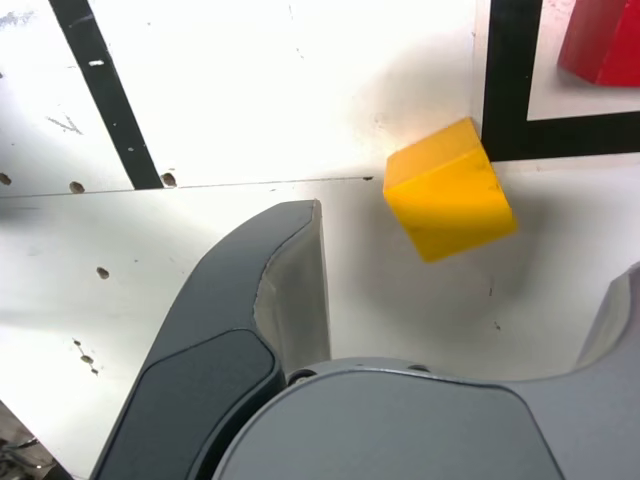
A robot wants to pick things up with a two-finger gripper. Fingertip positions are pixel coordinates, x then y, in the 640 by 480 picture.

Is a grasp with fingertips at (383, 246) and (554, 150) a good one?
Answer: Yes

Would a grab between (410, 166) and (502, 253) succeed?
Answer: No

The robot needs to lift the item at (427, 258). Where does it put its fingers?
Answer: [[383, 207], [516, 148]]

